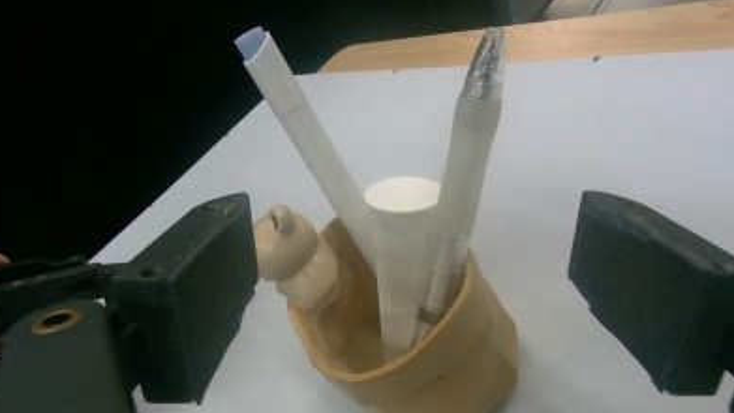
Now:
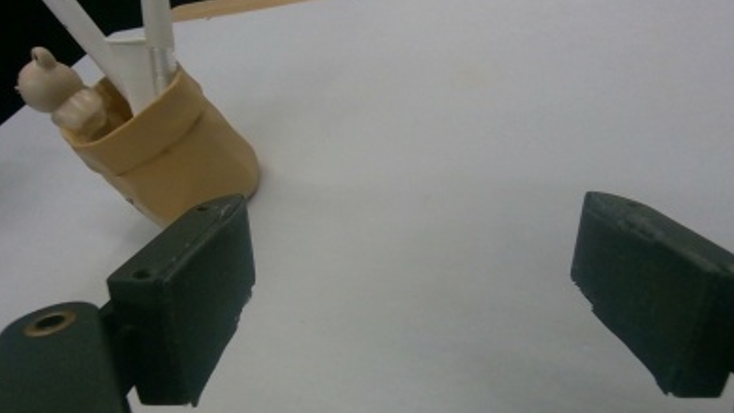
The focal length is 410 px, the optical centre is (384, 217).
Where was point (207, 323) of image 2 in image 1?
on the gripper
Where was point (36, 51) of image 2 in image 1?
[276, 211]
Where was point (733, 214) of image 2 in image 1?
out of view
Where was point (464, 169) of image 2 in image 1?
out of view
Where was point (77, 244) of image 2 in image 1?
[263, 381]
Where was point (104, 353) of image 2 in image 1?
on the gripper
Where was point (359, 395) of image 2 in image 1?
out of view
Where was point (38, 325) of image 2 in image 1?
on the gripper
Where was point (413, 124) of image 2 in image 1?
out of view
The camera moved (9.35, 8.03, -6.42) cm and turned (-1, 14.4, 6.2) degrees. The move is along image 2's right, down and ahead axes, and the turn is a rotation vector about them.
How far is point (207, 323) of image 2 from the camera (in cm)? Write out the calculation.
Match in image 1: it moves with the camera, so can't triangulate
Depth ~ 7.7 cm
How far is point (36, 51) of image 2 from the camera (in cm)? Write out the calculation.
Match in image 1: (276, 211)
Lens distortion: small
Without the rotation = (276, 211) rotated by (1, -14.4, -6.2) degrees = (155, 222)
Disparity in y = 222 - 51 = 171 px
Pixels from centre = 222 - 217 = 5 px
Depth = (focal length * move down - pixels from centre * move ahead) / disparity = (410 * 8.03 - 5 * (-6.42)) / 171 = (3292.3 - (-32.1)) / 171 = 3324.4 / 171 = 19.4 cm
